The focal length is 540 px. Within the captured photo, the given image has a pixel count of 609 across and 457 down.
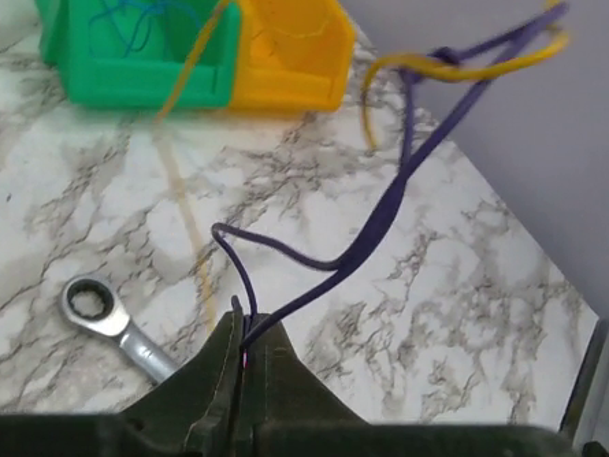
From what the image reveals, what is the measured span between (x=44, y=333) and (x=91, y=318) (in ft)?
0.08

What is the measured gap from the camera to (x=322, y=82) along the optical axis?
471mm

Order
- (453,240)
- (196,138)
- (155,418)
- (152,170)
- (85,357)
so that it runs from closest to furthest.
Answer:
(155,418), (85,357), (152,170), (196,138), (453,240)

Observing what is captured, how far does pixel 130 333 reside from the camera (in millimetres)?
296

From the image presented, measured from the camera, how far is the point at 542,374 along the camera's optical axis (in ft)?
1.69

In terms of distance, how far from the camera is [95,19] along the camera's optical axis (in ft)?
1.35

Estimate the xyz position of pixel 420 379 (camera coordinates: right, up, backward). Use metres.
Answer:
(0.091, -0.119, -0.419)

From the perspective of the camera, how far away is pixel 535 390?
497 millimetres

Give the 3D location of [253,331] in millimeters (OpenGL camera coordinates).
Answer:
(-12, -24, -125)

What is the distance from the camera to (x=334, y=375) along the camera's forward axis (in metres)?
0.37

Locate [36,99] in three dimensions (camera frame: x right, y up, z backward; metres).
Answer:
(-0.178, 0.086, -0.349)

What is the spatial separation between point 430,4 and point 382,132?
176 millimetres

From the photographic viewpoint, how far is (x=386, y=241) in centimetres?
48.2

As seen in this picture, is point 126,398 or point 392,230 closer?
point 126,398

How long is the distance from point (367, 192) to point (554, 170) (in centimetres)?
25.6

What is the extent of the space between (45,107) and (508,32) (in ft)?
1.52

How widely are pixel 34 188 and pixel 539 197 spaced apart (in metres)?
0.55

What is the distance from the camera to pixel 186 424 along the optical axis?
0.07 metres

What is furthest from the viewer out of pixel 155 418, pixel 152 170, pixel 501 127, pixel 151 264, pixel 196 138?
pixel 501 127

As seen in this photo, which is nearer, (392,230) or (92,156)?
(92,156)

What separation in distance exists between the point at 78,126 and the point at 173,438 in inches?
13.22

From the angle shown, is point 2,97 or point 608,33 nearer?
point 2,97

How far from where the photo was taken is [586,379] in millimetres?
554
